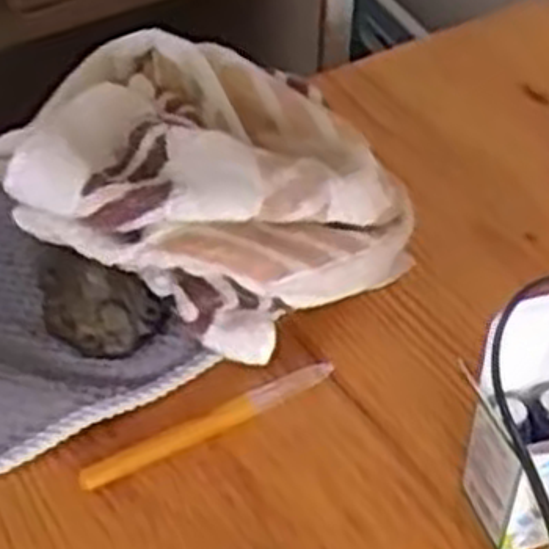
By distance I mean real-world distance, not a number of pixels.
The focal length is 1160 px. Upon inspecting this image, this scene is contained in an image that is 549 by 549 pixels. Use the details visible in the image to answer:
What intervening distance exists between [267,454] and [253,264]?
0.09 metres

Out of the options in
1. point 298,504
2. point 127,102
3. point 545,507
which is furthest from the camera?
point 127,102

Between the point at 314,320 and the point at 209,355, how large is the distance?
60mm

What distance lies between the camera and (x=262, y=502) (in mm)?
518

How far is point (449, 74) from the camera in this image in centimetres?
76.7

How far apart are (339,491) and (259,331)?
8.8 cm

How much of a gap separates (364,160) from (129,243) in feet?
0.40

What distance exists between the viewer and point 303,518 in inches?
20.18

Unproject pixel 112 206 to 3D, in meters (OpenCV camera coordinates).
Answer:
(-0.069, -0.029, 0.508)

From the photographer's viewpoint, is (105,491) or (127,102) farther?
(127,102)

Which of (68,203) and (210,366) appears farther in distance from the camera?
(210,366)

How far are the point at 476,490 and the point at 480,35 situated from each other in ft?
1.35

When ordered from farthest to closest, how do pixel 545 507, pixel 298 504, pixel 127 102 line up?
pixel 127 102, pixel 298 504, pixel 545 507

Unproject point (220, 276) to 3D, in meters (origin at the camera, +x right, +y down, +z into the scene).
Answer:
(-0.024, 0.001, 0.532)

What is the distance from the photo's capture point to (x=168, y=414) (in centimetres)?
54.7

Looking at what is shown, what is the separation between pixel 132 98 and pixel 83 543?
231 millimetres

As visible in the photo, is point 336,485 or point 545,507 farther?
point 336,485

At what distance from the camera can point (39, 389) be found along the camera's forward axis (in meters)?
0.54

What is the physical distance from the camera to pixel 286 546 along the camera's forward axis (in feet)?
1.63

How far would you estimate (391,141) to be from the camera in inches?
27.43

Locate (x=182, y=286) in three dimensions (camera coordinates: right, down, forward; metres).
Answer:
(-0.041, 0.005, 0.532)

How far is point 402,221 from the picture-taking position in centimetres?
60.5

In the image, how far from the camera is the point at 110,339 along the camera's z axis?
0.56 meters
